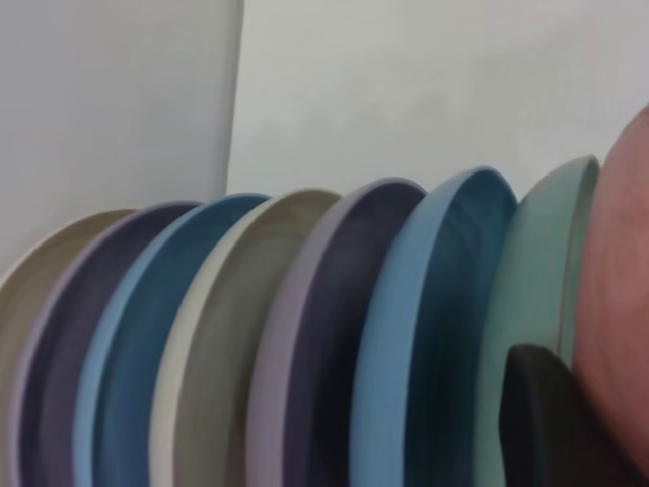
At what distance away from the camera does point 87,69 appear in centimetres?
38.9

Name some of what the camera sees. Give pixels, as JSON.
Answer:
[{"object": "pink plate", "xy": [619, 305]}]

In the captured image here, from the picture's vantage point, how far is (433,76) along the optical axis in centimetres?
39.8

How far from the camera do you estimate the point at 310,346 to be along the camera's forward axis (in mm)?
196

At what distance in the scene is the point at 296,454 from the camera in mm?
184

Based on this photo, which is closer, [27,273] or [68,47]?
[27,273]

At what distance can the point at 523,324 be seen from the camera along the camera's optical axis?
0.168 metres

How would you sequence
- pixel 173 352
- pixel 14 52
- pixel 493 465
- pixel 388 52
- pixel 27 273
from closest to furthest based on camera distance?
pixel 493 465, pixel 173 352, pixel 27 273, pixel 14 52, pixel 388 52

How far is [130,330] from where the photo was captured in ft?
0.750

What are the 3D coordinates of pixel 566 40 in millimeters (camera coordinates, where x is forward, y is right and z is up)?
(365, 137, 123)

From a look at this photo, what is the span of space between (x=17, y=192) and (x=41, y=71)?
0.072 meters

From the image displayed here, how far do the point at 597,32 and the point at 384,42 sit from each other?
0.132 meters

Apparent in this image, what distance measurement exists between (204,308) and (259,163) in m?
0.248

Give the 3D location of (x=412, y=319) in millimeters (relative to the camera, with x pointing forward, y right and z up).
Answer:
(177, 23, -20)

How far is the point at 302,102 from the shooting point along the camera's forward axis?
442 mm

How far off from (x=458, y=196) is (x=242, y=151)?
26.8cm

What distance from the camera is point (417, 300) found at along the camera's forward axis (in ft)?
0.588
